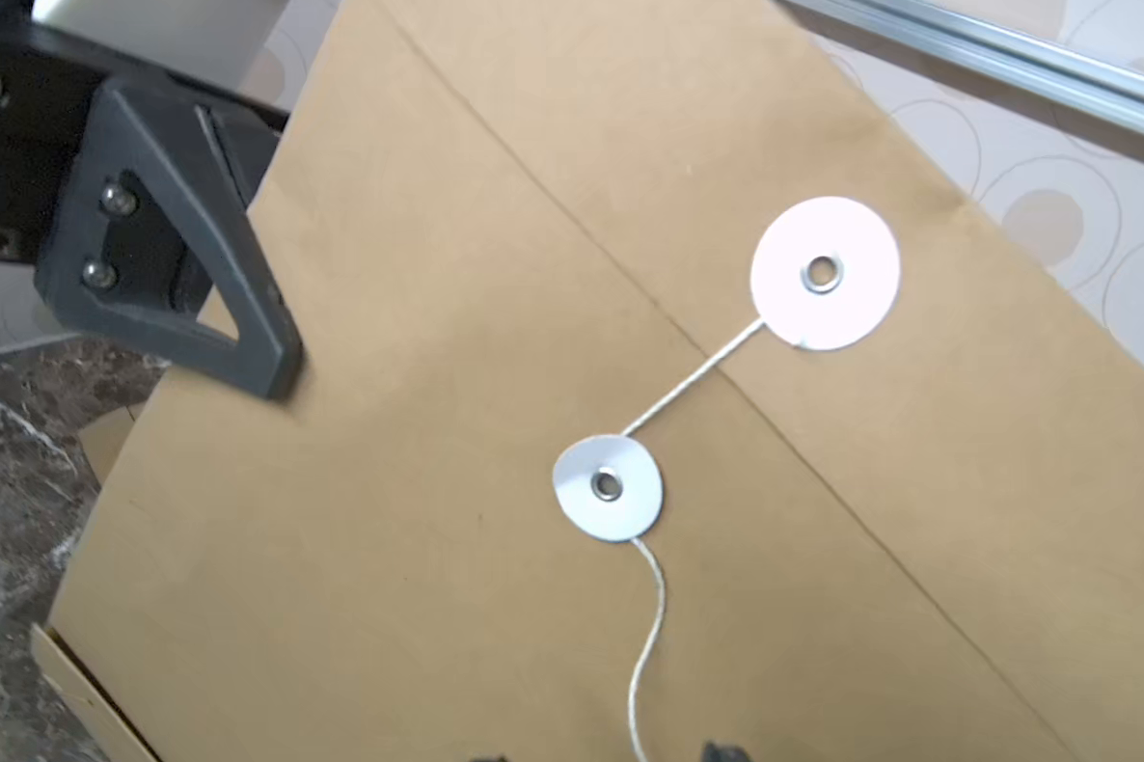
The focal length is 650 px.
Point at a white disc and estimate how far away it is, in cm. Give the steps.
Position in the image: (830, 268)
Edges: (750, 273), (900, 273)
Apparent size = 900 - 750 = 150 px
True size ≈ 2.6 cm
Distance = focal length * true size / apparent size = 650 * 2.6 / 150 = 11.3 cm
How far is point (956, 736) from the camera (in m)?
0.12
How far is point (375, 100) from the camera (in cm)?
14.1
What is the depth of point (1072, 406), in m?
0.11
